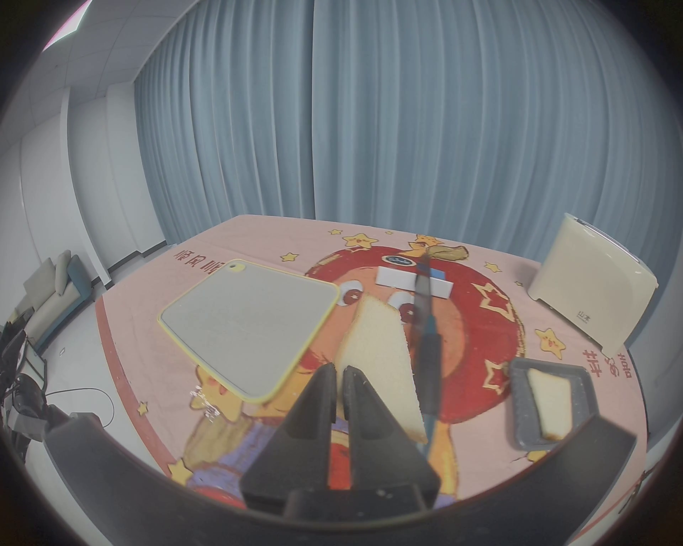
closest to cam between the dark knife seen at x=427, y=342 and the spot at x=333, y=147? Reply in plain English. The dark knife seen at x=427, y=342 sits closer.
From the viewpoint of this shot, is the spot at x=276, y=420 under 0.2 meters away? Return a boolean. True
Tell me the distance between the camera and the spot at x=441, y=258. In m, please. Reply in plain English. It's 0.36 meters away.
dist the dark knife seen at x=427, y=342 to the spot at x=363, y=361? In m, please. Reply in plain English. Straight line: 0.07 meters.
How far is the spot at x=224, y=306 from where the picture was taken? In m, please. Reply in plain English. The depth is 0.25 meters.
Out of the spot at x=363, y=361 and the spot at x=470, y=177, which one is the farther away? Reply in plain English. Probably the spot at x=470, y=177.
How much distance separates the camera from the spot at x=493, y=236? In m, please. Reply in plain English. Close to 0.77 meters.
